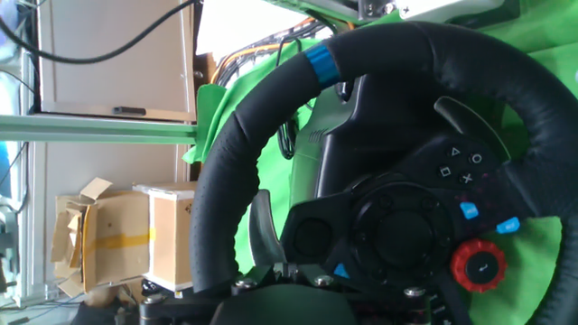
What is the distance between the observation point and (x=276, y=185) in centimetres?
57.7

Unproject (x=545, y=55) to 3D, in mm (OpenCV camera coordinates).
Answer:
(212, -86, 343)

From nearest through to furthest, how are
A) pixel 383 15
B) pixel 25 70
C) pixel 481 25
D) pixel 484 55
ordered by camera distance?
pixel 484 55 → pixel 481 25 → pixel 383 15 → pixel 25 70

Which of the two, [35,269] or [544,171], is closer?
[544,171]

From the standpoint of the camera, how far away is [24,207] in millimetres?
1643

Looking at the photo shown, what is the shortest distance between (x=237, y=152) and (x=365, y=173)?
12.5 centimetres

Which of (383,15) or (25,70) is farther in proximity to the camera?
(25,70)

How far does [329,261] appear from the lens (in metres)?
0.270

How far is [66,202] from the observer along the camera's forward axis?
1.684 metres

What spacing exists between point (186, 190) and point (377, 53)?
1593 millimetres

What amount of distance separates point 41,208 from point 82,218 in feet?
0.781

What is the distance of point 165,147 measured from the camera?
2074 mm

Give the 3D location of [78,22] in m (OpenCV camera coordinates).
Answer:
(-0.869, -0.556, 1.667)

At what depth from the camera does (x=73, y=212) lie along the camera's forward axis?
162.6 centimetres

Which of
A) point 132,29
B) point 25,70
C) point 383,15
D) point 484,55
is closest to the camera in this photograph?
point 484,55

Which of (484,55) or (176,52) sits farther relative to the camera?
(176,52)

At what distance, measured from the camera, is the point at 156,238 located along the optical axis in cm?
175.0

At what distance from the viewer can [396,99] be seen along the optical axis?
313 millimetres

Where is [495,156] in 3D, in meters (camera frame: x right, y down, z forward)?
(0.133, -0.001, 0.267)

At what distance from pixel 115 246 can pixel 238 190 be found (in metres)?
1.622

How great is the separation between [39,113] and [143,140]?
134.5cm

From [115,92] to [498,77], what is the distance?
70.94 inches

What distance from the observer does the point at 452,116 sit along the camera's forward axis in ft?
0.998
